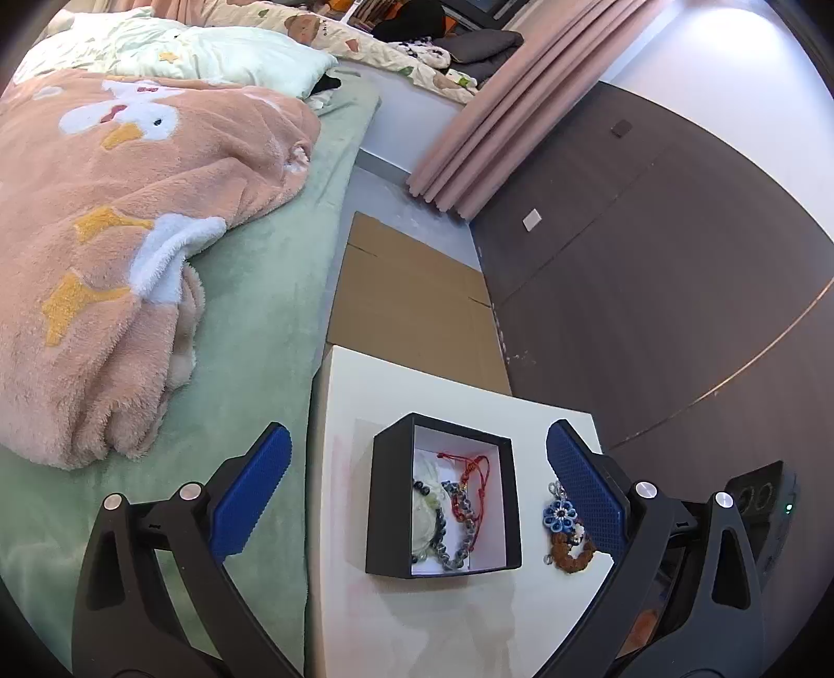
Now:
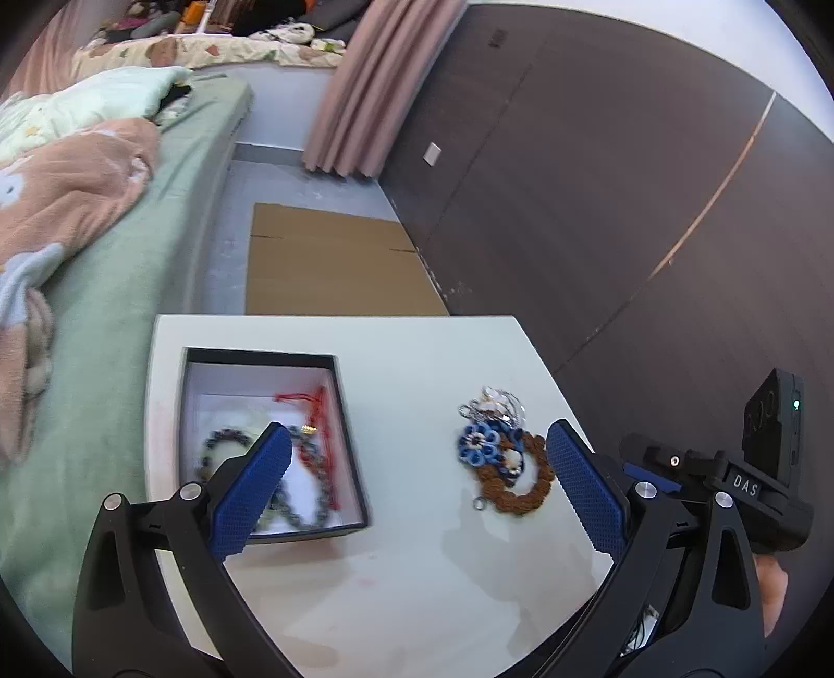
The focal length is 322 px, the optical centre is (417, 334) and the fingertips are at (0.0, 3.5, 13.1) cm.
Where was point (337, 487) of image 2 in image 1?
[479, 535]
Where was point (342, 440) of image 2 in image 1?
[501, 504]
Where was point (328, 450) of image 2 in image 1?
[481, 507]
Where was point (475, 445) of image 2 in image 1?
[559, 517]
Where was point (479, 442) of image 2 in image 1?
[563, 515]
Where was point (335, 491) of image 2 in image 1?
[476, 537]
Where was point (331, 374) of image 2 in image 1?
[500, 451]
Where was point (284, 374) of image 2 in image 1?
[466, 443]
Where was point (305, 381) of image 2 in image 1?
[472, 449]
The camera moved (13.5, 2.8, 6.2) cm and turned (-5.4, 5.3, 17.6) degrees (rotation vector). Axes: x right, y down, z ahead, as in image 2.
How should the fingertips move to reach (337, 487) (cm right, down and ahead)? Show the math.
In image 1: (479, 535)
Lens distortion: too large to triangulate
Depth ≈ 19.2 cm
Right of the camera ≈ -5.3 cm
Down from the camera ≈ 10.2 cm
From the fingertips = (right, down, depth) - fingertips = (-5.3, 10.2, 19.2) - (0.0, 3.5, 13.1) = (-5.3, 6.7, 6.1) cm
Between the fingers? no
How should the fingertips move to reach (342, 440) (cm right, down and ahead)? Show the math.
In image 1: (501, 504)
Lens distortion: too large to triangulate
Depth ≈ 18.8 cm
Right of the camera ≈ -4.7 cm
Down from the camera ≈ 6.6 cm
From the fingertips = (right, down, depth) - fingertips = (-4.7, 6.6, 18.8) - (0.0, 3.5, 13.1) = (-4.7, 3.1, 5.7) cm
Between the fingers? no
